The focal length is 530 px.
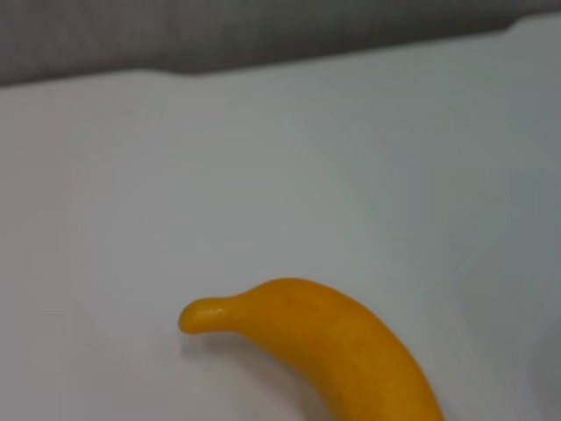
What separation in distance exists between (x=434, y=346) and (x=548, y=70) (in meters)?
0.293

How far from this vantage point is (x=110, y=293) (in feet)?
0.973

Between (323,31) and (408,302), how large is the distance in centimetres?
27.4

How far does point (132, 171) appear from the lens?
0.364 metres

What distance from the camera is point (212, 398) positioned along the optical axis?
0.255 m

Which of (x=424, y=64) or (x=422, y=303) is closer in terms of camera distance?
(x=422, y=303)

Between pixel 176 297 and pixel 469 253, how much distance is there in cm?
17.0

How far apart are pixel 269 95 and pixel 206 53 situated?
0.240 feet

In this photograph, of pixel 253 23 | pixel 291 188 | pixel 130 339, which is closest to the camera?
pixel 130 339

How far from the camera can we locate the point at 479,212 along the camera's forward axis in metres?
0.337

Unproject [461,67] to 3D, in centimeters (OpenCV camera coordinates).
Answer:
(15.7, -12.2, 45.2)

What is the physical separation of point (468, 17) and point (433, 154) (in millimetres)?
189

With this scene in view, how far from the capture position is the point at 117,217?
1.098 feet

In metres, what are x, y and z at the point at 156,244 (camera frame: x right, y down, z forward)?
(-0.071, 0.019, 0.320)

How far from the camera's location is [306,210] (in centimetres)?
33.9

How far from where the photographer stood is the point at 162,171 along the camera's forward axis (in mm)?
364

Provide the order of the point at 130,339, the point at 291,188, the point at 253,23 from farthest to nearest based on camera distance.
the point at 253,23 → the point at 291,188 → the point at 130,339

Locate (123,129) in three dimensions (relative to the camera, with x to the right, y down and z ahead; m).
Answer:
(-0.112, -0.062, 0.395)

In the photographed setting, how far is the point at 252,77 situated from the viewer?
17.35 inches

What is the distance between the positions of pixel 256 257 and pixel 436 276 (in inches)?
4.03

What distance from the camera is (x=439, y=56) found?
463mm

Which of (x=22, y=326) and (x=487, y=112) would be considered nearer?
(x=22, y=326)

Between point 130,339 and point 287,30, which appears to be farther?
point 287,30
